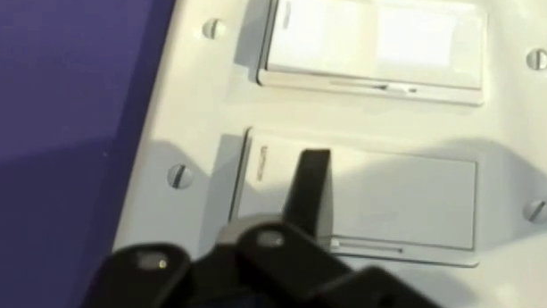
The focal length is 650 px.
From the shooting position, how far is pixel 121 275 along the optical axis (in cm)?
11.1

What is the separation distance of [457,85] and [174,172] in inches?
3.25

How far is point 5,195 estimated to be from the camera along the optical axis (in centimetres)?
19.3

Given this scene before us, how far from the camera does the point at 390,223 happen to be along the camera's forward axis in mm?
173

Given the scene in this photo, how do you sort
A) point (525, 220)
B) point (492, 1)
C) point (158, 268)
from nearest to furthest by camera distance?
point (158, 268) → point (525, 220) → point (492, 1)

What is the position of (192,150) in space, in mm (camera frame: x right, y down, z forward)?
(-22, -1, 189)

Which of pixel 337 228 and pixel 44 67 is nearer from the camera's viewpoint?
pixel 337 228

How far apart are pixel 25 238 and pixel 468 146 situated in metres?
0.120

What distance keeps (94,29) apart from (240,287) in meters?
0.119

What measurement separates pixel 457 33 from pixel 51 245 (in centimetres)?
12.6

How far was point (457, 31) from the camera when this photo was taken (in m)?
0.188

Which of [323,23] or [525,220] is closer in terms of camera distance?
[525,220]

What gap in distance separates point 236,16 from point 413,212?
0.080 metres

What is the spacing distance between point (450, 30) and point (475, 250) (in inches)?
2.58

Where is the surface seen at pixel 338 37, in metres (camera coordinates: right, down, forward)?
(0.019, -0.034, 0.191)

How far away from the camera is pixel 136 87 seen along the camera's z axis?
0.659ft

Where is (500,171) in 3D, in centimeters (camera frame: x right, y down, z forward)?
(6.2, 0.5, 17.3)

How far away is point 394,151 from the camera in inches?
7.06

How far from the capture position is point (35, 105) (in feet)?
0.661

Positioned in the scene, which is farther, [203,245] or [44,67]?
[44,67]

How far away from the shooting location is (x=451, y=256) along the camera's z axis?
0.168 m

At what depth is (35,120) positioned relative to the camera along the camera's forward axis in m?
0.200

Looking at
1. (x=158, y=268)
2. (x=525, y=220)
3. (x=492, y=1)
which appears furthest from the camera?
(x=492, y=1)
